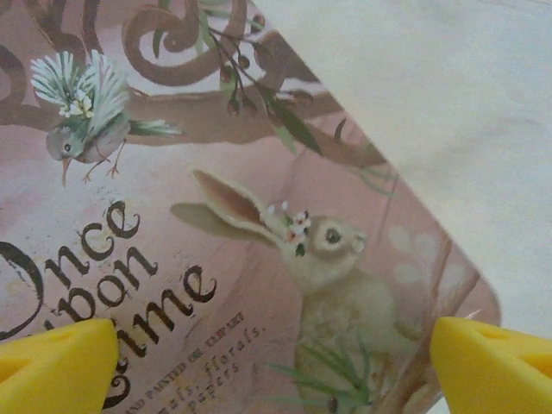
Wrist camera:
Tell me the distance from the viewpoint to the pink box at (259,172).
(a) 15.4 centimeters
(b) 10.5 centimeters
b
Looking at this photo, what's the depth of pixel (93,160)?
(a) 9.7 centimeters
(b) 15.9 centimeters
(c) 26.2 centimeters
a
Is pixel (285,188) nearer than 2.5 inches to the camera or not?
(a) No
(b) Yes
a
